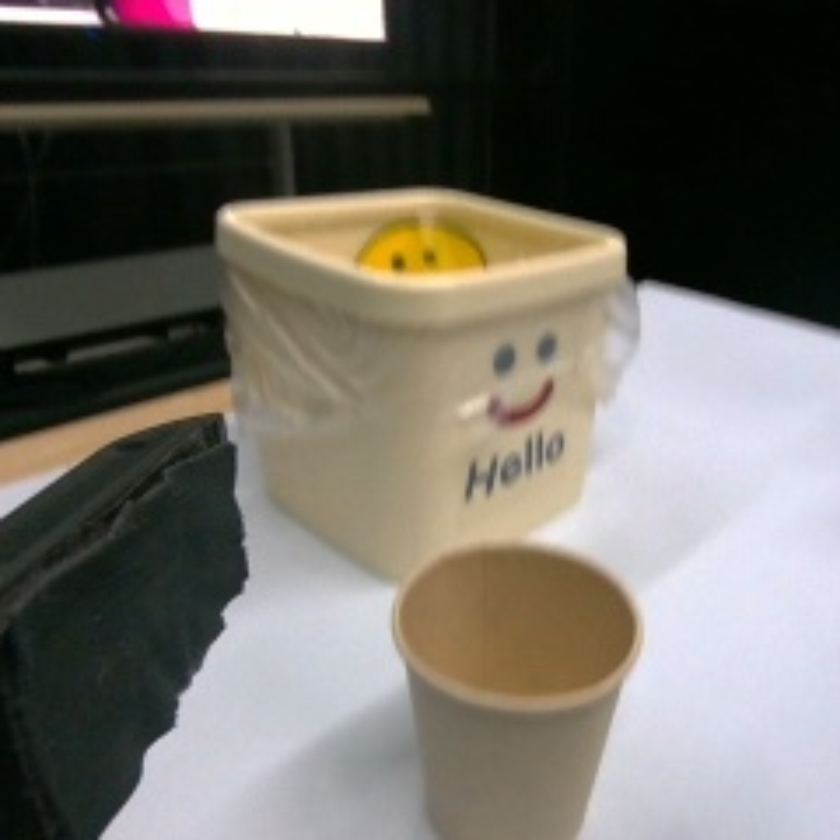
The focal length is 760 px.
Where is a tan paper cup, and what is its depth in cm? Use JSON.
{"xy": [516, 628], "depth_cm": 26.5}
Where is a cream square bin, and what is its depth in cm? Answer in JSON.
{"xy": [418, 379], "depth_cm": 31.0}
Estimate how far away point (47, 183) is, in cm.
180.6
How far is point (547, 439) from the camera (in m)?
0.383
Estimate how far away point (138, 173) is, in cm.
196.9
